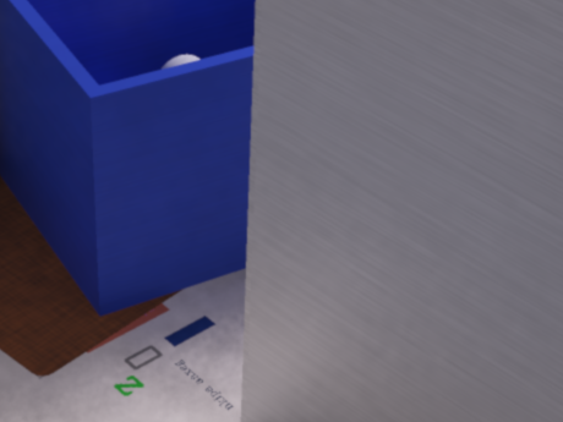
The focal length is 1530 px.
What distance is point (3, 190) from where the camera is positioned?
1428 millimetres

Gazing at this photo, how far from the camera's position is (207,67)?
3.943 feet

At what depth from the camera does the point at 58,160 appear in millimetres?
1276

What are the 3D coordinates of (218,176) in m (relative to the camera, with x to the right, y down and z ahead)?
(-0.052, -0.028, 1.274)

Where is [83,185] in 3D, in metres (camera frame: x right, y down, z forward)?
(-0.158, -0.021, 1.234)

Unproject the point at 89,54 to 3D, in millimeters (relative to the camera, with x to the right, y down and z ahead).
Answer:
(-186, -152, 1501)

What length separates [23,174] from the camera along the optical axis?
54.15 inches

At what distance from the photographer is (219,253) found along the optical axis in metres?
1.326

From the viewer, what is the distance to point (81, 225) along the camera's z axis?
1.270 meters

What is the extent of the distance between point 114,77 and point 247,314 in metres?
0.486

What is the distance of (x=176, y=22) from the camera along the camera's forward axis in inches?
60.32

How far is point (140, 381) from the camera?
1237 mm

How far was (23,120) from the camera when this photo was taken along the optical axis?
1.329 m
